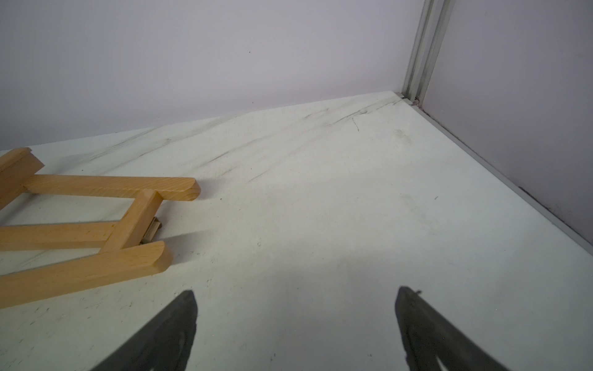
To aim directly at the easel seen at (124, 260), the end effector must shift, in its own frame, down.
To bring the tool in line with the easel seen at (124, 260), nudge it left.
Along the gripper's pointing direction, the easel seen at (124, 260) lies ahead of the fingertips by 0.048 m.
